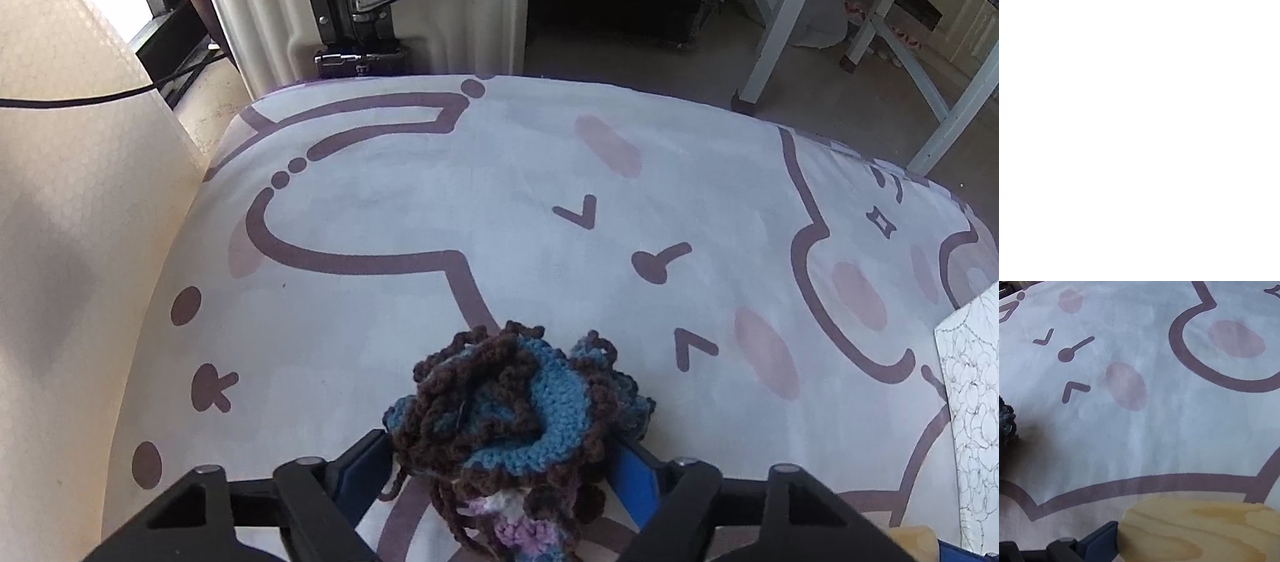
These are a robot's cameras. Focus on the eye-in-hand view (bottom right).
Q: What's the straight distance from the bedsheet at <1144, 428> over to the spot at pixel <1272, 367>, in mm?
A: 107 millimeters
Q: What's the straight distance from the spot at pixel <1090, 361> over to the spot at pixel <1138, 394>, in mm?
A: 59 millimeters
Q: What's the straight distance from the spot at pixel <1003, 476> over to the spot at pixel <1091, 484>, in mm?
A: 81 millimeters
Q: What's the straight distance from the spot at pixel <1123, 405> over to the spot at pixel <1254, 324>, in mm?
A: 130 millimeters
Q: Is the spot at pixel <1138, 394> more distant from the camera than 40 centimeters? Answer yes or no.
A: no
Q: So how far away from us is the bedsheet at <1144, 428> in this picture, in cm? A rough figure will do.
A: 19 centimeters
